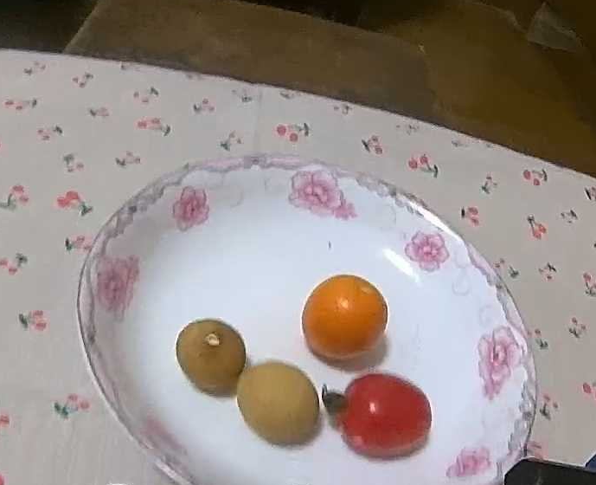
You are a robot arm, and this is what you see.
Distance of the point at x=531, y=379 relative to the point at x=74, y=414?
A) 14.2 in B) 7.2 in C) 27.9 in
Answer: B
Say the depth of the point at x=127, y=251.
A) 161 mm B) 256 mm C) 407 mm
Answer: B
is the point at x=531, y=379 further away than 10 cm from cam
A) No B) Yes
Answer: B
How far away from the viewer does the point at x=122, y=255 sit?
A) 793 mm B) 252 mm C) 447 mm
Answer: B
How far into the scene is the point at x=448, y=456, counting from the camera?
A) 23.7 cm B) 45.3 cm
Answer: A
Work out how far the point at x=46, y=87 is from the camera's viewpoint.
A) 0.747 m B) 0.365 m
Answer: B
